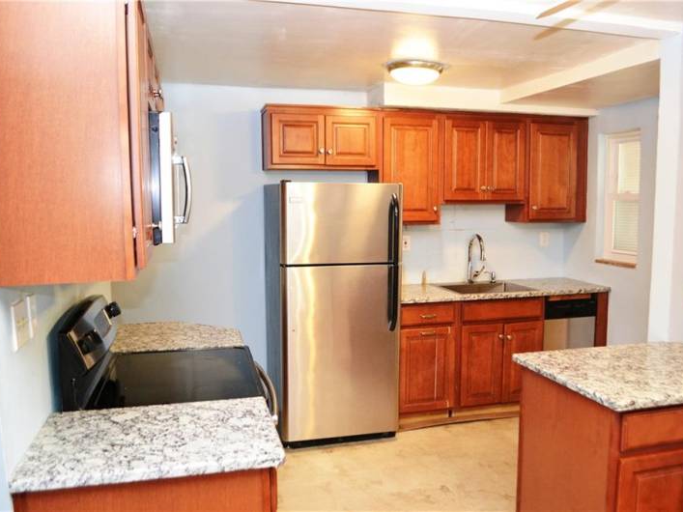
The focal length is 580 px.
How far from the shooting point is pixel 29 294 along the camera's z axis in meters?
1.51

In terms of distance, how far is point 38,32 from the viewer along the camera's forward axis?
50.1 inches

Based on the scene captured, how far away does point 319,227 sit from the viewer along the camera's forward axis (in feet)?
11.1

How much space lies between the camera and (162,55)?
116 inches

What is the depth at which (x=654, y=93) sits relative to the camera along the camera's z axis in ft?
11.5

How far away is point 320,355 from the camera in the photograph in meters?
3.46

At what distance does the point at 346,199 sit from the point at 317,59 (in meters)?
0.81

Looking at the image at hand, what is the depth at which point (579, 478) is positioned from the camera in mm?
2059

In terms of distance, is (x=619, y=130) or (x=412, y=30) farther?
(x=619, y=130)

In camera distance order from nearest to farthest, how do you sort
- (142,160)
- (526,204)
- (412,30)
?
(142,160), (412,30), (526,204)

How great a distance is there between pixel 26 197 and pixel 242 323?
107 inches

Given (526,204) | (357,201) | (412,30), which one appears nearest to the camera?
(412,30)

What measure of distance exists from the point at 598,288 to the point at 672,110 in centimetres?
179

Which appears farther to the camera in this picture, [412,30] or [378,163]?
[378,163]

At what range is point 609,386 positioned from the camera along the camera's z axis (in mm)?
1968

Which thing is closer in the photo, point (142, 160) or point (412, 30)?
point (142, 160)

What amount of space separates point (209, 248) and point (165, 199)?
2265 mm

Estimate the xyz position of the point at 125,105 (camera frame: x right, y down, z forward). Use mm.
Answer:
(-494, -343, 1328)

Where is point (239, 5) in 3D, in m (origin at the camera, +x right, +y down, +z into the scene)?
(-0.38, -0.94, 2.17)

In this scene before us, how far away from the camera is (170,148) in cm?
165

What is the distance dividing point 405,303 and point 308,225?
814 mm

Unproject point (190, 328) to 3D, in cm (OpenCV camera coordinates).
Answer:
(-73, 35, 279)

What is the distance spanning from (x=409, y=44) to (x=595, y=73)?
107cm
